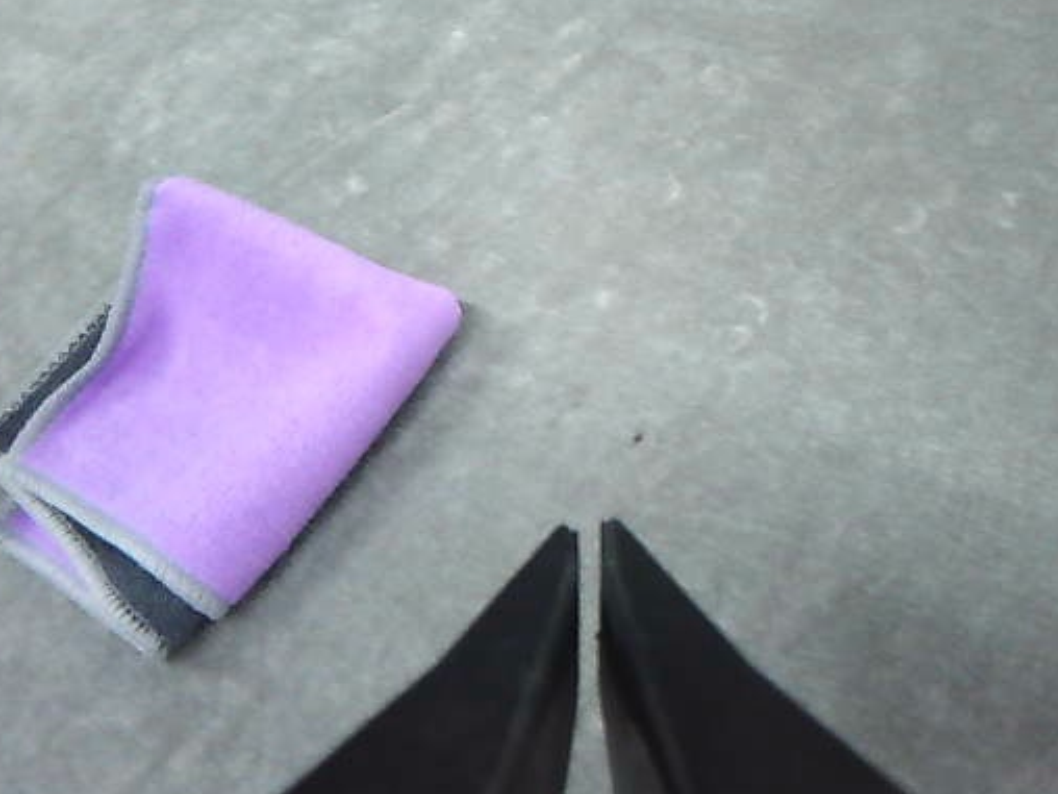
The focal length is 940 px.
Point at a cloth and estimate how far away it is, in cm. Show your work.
Pixel: (217, 399)
Edges: (67, 594), (319, 237)
Apparent size = sqrt((319 - 67)^2 + (594 - 237)^2) = 437 px
Physical size ≈ 13.2 cm
Distance = focal length * physical size / apparent size = 940 * 13.2 / 437 = 28.4 cm
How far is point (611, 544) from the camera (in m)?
0.119
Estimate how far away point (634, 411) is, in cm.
28.6
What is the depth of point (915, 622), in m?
0.233
